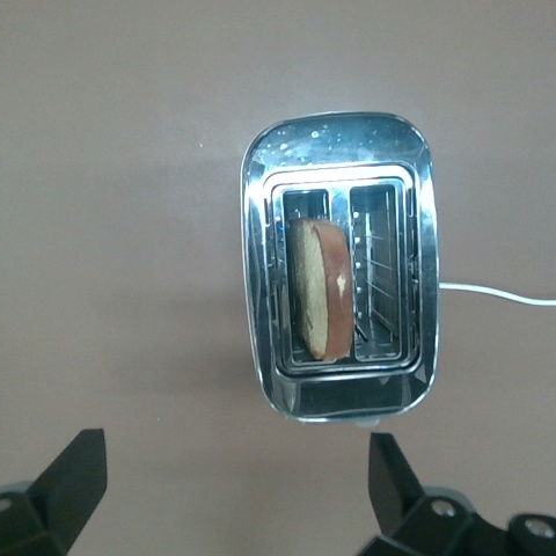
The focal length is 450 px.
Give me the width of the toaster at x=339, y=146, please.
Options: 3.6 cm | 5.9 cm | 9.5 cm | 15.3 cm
15.3 cm
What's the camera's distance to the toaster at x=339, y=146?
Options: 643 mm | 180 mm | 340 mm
340 mm
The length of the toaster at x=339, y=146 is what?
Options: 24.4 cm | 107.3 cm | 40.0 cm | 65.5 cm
24.4 cm
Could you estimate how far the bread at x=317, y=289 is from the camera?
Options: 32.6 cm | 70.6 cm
32.6 cm
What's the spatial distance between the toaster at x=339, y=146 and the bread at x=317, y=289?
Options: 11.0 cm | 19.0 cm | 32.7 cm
11.0 cm
